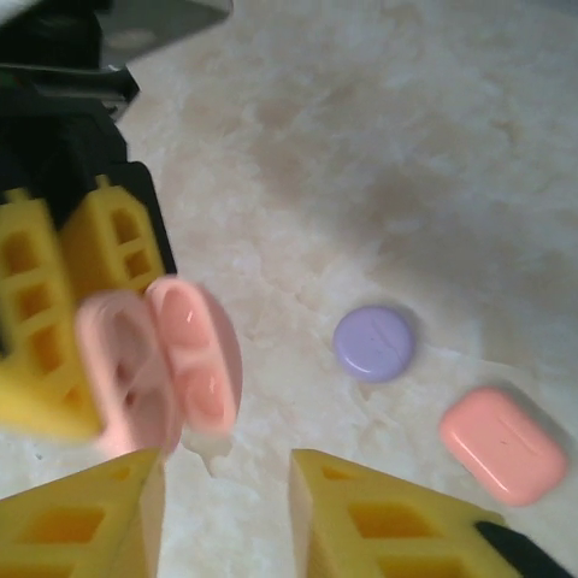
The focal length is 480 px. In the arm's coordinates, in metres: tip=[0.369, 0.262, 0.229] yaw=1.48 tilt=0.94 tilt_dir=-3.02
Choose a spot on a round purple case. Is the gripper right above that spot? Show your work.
Round purple case: at (375, 344)
Where the gripper would land: (326, 506)
Error right in the picture ≈ 0.040 m
Error up in the picture ≈ 0.090 m
Picture right, in the arm's axes = (cos(yaw), sin(yaw)) = (cos(1.48), sin(1.48)) = (0.091, 0.996)
Picture up, in the arm's axes = (-sin(yaw), cos(yaw)) = (-0.996, 0.091)
Move = error right × picture right + error up × picture up = 0.040 × (0.091, 0.996) + 0.090 × (-0.996, 0.091) = (-0.086, 0.048) m
New position = tip + move = (0.369, 0.262) + (-0.086, 0.048) = (0.283, 0.310) m
Distance to move = √((-0.086)² + 0.048²) = 0.098 m
Lined up (within 0.02 m)? 0.098 ≥ 0.02, so no
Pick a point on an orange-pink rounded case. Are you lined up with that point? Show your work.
Orange-pink rounded case: at (505, 443)
Where the gripper would land: (326, 506)
Error right in the picture ≈ 0.099 m
Error up in the picture ≈ 0.028 m
Picture right, in the arm's axes = (cos(yaw), sin(yaw)) = (cos(1.48), sin(1.48)) = (0.091, 0.996)
Picture up, in the arm's axes = (-sin(yaw), cos(yaw)) = (-0.996, 0.091)
Move = error right × picture right + error up × picture up = 0.099 × (0.091, 0.996) + 0.028 × (-0.996, 0.091) = (-0.019, 0.101) m
New position = tip + move = (0.369, 0.262) + (-0.019, 0.101) = (0.350, 0.363) m
Distance to move = √((-0.019)² + 0.101²) = 0.103 m
Lined up (within 0.02 m)? 0.103 ≥ 0.02, so no
